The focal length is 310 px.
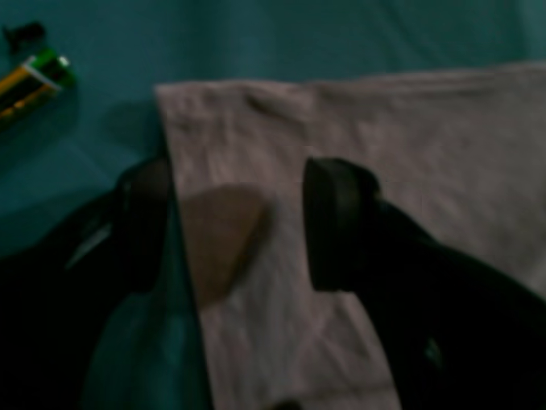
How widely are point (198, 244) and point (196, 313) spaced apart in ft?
0.095

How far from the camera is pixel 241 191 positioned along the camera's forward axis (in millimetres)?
131

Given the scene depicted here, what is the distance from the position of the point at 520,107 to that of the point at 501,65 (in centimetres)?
2.1

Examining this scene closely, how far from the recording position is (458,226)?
147 millimetres

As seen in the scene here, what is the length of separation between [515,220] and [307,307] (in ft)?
0.343

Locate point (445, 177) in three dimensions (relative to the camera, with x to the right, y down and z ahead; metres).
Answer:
(0.077, -0.012, 0.146)

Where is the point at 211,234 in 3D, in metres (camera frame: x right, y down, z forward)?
(-0.026, 0.013, 0.129)

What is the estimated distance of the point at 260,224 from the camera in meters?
0.132

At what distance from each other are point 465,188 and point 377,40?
0.256ft

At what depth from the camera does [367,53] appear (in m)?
0.142

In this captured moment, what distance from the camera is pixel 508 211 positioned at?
0.151m

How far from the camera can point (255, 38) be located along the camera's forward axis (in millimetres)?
135

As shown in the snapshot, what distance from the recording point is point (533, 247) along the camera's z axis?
0.501ft

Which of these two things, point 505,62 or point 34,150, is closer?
point 34,150

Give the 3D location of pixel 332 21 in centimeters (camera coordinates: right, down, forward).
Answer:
(2.6, -8.1, 14.0)

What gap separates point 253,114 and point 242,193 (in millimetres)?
34

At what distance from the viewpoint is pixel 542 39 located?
0.513ft

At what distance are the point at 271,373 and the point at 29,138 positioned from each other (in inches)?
5.58

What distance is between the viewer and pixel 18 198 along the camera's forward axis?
0.117m
